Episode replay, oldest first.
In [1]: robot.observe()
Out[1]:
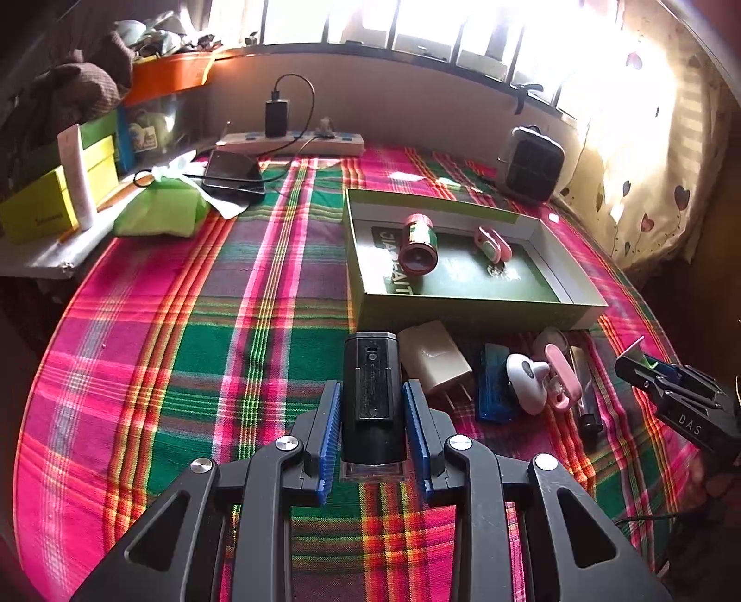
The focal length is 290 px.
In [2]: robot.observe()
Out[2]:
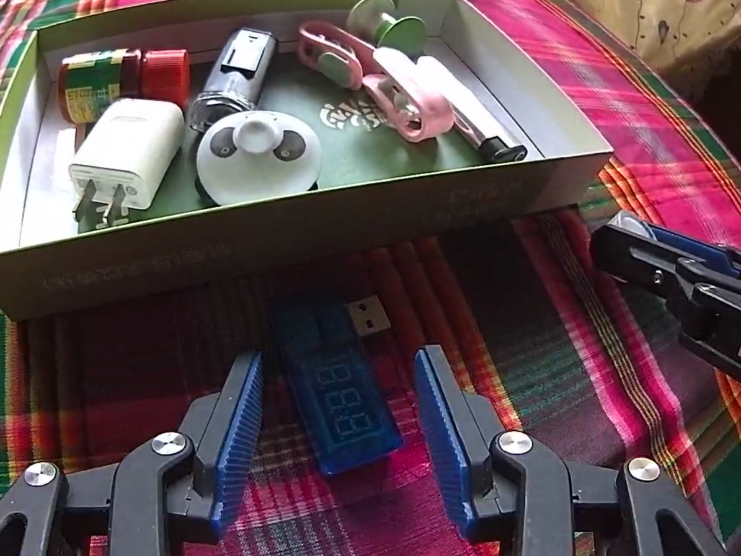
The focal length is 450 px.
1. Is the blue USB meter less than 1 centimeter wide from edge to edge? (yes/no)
No.
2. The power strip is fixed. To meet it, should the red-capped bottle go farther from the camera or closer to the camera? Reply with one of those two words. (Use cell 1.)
Farther.
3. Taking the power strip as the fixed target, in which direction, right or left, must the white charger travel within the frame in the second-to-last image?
Left.
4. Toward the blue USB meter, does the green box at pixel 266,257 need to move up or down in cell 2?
Down.
